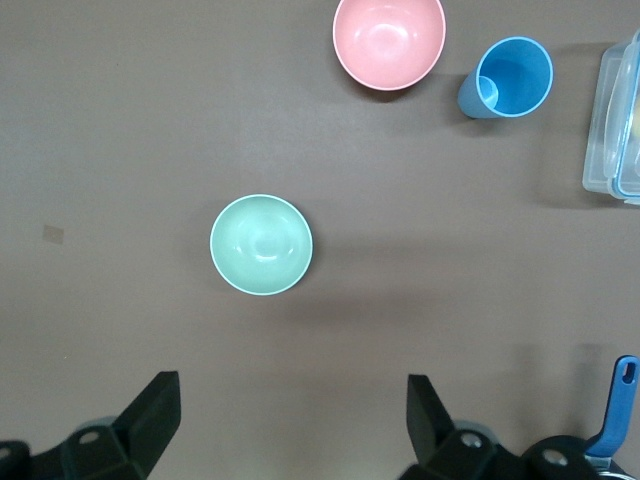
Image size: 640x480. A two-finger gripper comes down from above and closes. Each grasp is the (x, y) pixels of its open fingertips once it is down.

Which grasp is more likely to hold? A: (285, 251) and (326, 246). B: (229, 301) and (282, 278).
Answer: A

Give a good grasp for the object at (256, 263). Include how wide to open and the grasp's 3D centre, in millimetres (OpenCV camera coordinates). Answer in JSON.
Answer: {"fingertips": [[259, 245], [268, 296]], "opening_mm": 74, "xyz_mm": [-82, 42, 544]}

